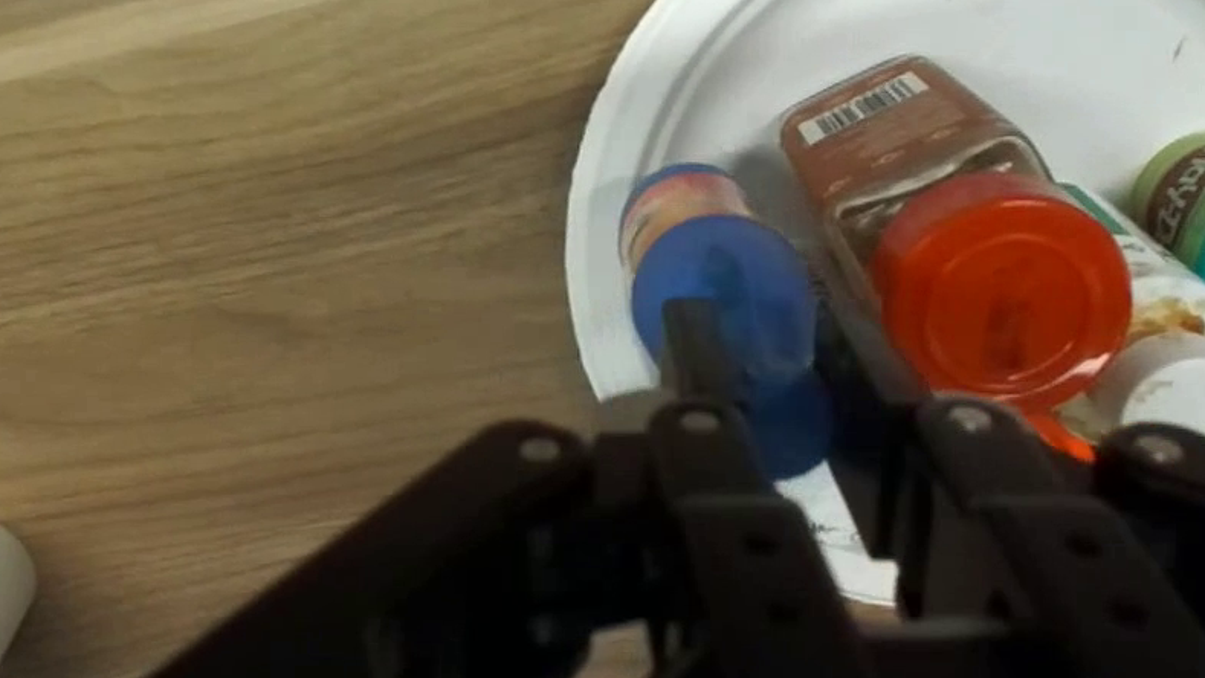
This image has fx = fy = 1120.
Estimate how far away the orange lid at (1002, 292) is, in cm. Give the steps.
Actual size ≈ 4.5 cm
Endpoints: (907, 204), (1093, 376)
Apparent size = √((1093 - 907)² + (376 - 204)²) = 253 px
Depth = focal length · actual size / apparent size = 1120 · 4.5 / 253 = 19.9 cm
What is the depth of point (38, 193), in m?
0.313
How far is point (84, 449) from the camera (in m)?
0.341
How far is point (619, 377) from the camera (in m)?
0.302
